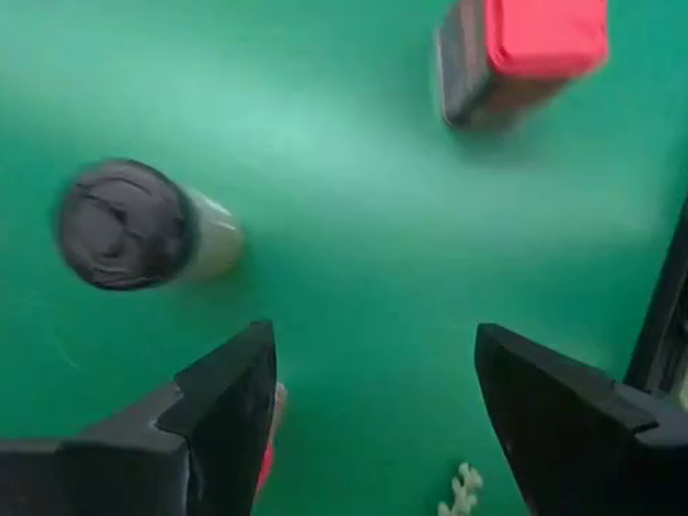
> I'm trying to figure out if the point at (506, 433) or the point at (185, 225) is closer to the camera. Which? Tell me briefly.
Closer: the point at (506, 433)
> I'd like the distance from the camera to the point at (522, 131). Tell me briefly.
Maybe 0.263 m.
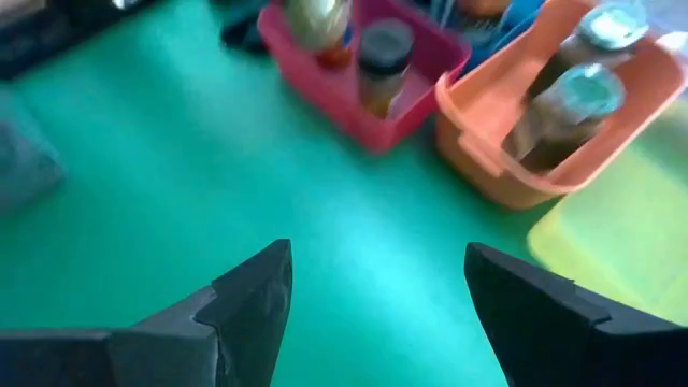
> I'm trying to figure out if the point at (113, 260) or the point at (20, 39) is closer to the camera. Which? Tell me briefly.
Closer: the point at (113, 260)
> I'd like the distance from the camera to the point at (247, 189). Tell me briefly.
Maybe 0.346 m.
